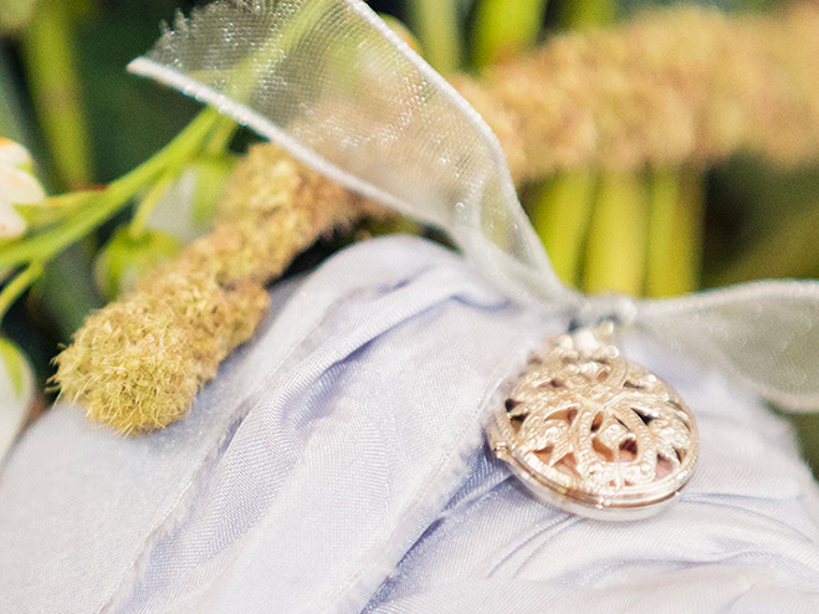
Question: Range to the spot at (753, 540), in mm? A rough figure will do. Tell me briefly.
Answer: Roughly 129 mm.

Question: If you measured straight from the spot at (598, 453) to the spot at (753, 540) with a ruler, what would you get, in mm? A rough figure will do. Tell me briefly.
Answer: I get 16 mm.

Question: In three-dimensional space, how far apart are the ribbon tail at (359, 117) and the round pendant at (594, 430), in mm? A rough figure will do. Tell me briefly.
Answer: Looks like 40 mm.

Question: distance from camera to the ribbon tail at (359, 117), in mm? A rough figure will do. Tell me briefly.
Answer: Depth: 144 mm.

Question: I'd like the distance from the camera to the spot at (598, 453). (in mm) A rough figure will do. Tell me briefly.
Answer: The camera is 131 mm from the spot at (598, 453).

